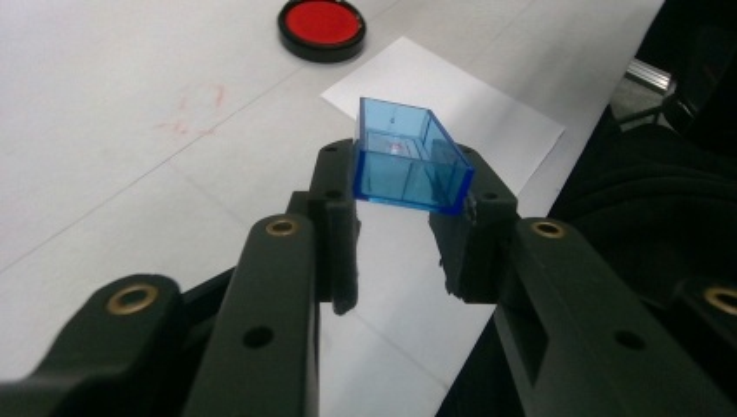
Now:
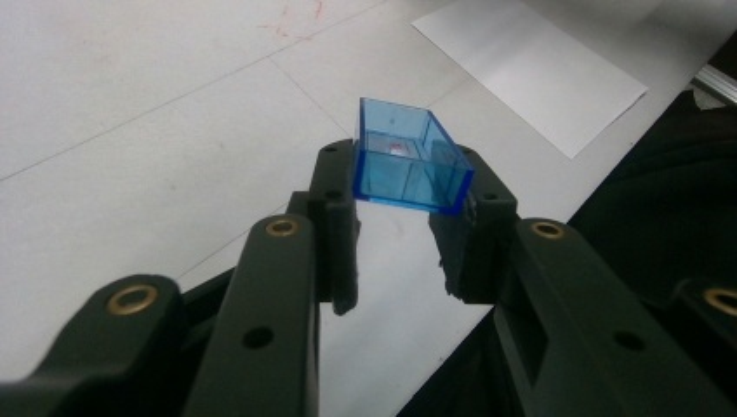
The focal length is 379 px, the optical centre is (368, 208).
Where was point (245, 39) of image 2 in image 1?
[139, 144]
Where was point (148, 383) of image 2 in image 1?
on the gripper
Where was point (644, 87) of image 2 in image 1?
[561, 127]
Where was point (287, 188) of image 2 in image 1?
hidden
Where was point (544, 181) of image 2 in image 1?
hidden
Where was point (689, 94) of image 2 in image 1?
[606, 121]
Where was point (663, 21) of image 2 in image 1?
[570, 52]
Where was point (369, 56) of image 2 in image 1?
[278, 141]
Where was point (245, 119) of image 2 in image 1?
[144, 241]
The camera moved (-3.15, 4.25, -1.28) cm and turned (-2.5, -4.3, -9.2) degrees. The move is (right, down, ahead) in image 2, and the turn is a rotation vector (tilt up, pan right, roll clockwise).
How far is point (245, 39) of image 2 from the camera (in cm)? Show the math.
In image 1: (139, 144)
Lens distortion: small
With the camera's turn undone = (139, 144) rotated by (2.5, 4.3, 9.2) degrees = (188, 97)
Parallax in y = 97 - 39 = 58 px
Pixels from centre = 97 - 208 = -111 px
Depth = (focal length * move down - pixels from centre * move ahead) / parallax = (379 * 4.25 - (-111) * (-1.28)) / 58 = (1610.75 - 142.08) / 58 = 1468.67 / 58 = 25.3 cm
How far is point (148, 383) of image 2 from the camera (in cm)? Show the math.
In image 1: it moves with the camera, so can't triangulate
Depth by eye: about 5.2 cm
